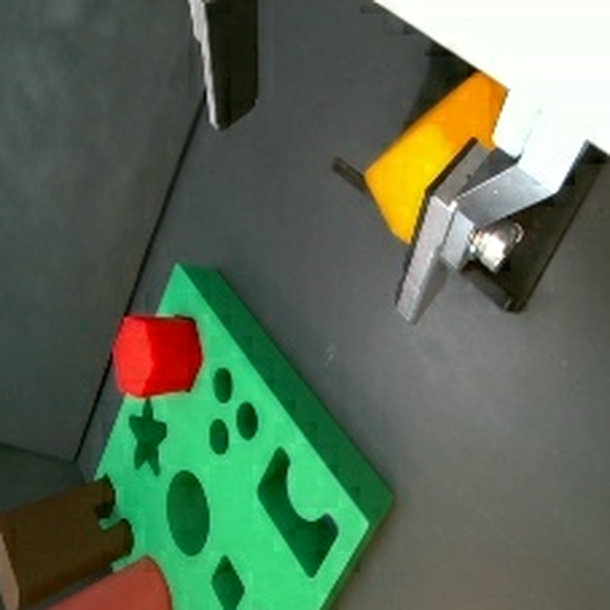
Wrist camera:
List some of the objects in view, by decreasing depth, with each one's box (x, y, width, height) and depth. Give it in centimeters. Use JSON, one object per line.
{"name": "red hexagonal block", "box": [113, 314, 89, 84], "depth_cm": 31.9}
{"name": "yellow block", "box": [365, 73, 140, 169], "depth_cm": 22.5}

